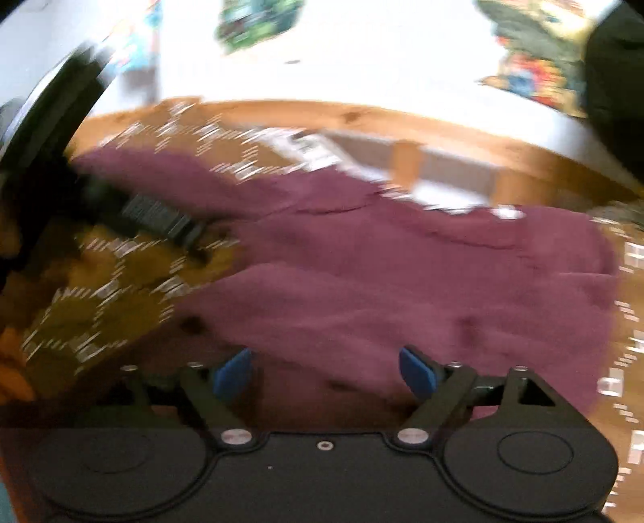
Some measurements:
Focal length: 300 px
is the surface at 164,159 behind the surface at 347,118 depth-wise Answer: No
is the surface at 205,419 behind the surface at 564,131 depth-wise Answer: No
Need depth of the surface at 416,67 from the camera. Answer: 45.0 centimeters
